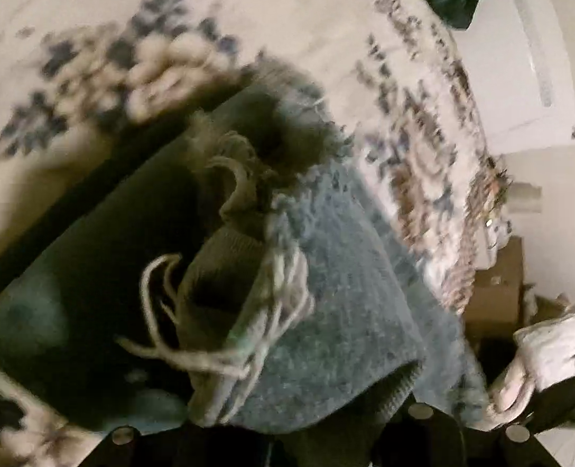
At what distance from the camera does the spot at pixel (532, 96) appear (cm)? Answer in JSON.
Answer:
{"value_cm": 102.3}
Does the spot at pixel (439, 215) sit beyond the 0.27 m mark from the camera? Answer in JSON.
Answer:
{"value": true}
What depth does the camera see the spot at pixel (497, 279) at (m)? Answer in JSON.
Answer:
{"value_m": 1.461}
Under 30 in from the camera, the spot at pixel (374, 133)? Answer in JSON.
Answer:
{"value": true}
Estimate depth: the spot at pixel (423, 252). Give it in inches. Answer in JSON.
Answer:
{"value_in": 22.1}
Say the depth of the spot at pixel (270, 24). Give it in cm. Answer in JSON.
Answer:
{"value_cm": 29.9}
